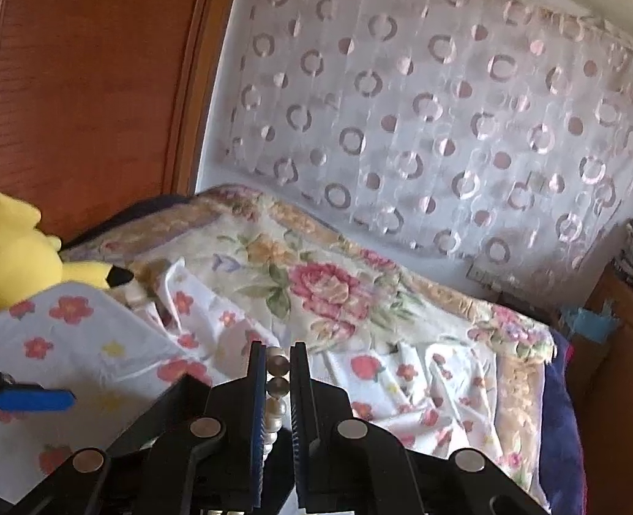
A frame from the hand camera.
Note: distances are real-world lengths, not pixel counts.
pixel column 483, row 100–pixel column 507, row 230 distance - 67 centimetres
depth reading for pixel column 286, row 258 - 116 centimetres
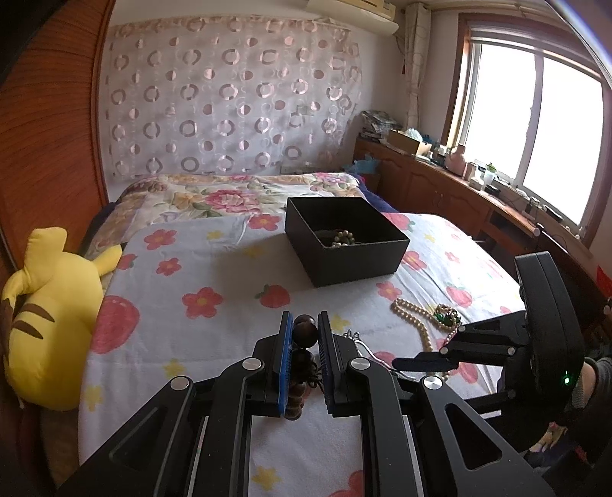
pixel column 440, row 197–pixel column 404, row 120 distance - 100 centimetres
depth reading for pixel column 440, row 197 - 139 centimetres
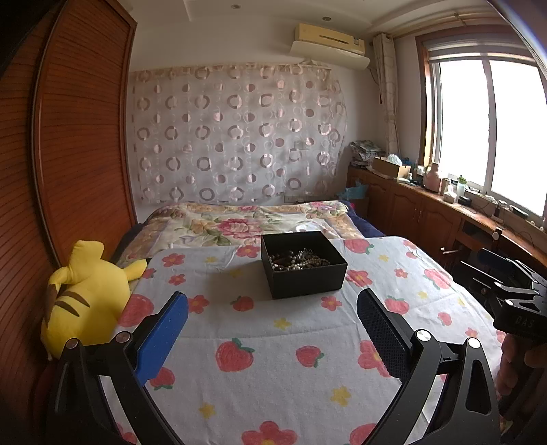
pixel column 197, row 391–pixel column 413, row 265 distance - 49 centimetres
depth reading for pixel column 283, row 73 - 168 centimetres
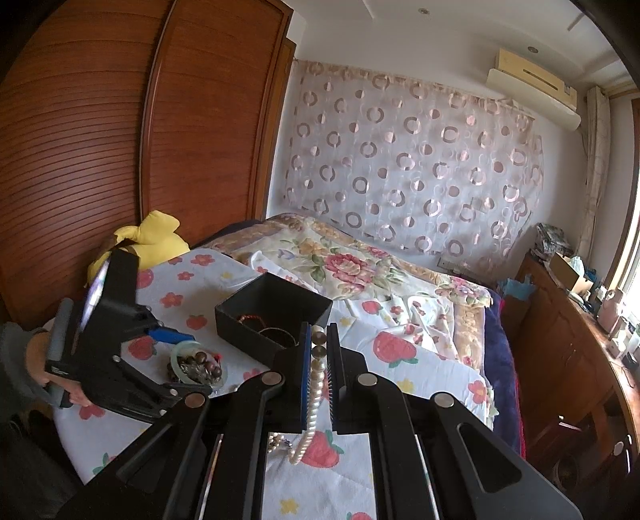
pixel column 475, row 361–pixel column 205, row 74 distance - 157 centimetres
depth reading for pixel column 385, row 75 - 153 centimetres
